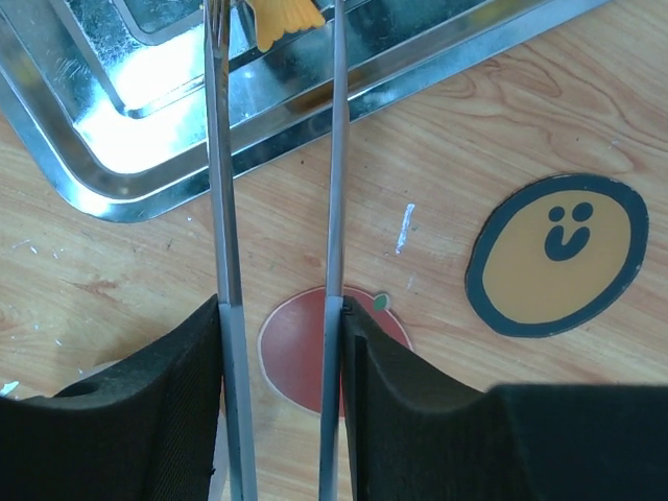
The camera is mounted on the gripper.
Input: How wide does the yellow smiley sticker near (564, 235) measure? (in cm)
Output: Measured across, the yellow smiley sticker near (564, 235) comes to 9.2 centimetres.
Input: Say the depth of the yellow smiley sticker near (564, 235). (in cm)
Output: The estimated depth of the yellow smiley sticker near (564, 235) from the camera is 21.7 centimetres.
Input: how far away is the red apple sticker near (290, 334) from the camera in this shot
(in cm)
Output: The distance between the lens and the red apple sticker near (290, 334) is 24.1 centimetres.
